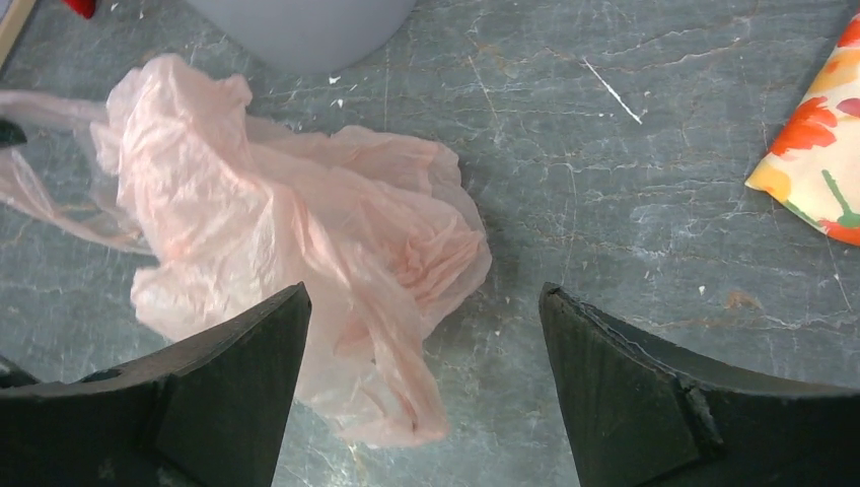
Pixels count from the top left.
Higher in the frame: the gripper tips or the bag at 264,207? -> The bag at 264,207
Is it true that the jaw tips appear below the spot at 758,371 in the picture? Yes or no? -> No
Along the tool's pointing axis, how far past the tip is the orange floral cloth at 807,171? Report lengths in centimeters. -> 10.8 cm
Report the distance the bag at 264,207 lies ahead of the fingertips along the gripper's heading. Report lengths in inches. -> 1.6 in
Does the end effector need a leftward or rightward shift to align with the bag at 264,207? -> Left
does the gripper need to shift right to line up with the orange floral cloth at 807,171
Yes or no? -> Yes
